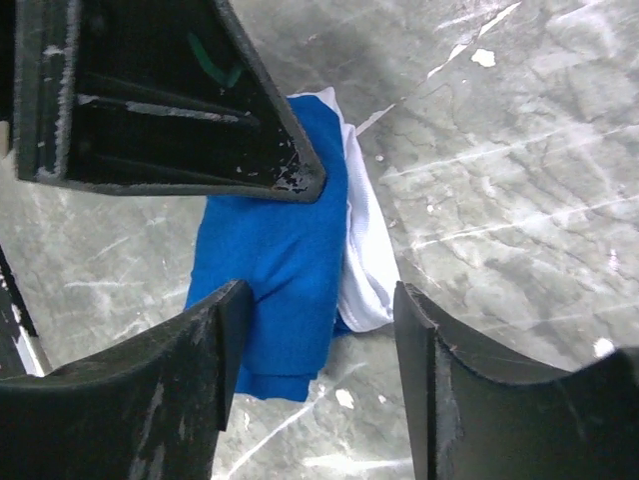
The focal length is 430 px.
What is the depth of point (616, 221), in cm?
14.5
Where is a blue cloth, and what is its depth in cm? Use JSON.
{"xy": [270, 242], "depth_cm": 15.3}
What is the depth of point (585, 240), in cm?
14.8
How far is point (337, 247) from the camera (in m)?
0.153
